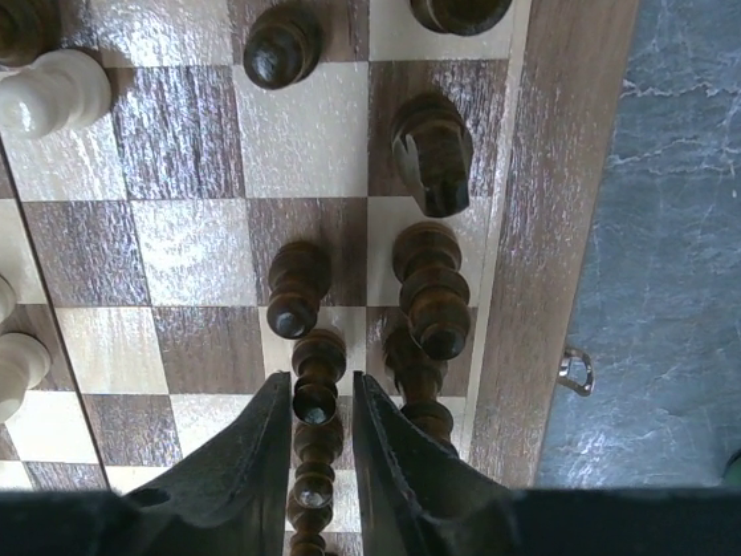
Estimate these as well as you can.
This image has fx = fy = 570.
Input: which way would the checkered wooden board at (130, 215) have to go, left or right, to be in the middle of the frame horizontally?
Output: right
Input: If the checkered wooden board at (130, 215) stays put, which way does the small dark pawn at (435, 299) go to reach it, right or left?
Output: left
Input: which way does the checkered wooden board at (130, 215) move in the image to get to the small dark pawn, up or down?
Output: down
